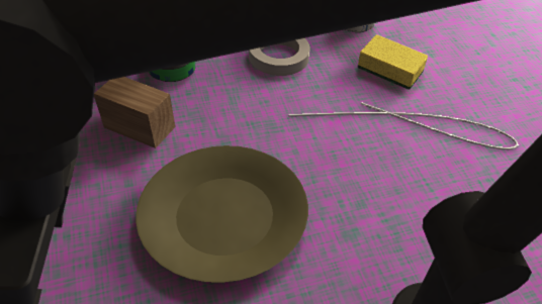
- Between pixel (x=83, y=32) and the sponge at (x=392, y=62), which is further from where the shot was taken? Tell me briefly.
- The sponge at (x=392, y=62), I'd say.
- Can you tell if pixel (x=179, y=96) is more than 1.7m away from the camera?
- no
- Which lies at a shorter distance from the camera: pixel (x=361, y=19) or the plate at (x=221, y=213)? Tell me briefly.
- Pixel (x=361, y=19) is closer.
- farther from camera: the block at (x=136, y=110) than pixel (x=486, y=282)?
- yes
- In this photo, does pixel (x=339, y=141) lie less than 1.6m from the point the shot was taken from?
- yes
